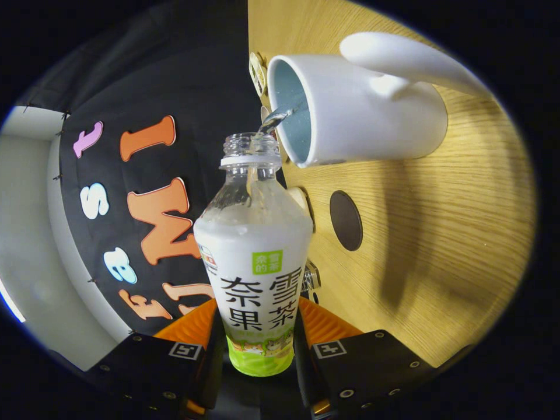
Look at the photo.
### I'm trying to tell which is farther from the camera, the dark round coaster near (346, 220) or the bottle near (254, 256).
dark round coaster

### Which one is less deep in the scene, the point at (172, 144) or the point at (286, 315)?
point at (286, 315)

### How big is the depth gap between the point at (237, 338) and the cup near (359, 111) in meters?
0.040

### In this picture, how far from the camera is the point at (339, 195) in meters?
0.258

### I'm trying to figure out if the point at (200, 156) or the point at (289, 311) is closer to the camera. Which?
point at (289, 311)

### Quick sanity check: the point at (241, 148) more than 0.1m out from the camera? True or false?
false

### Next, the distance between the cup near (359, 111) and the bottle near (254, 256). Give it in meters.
0.073

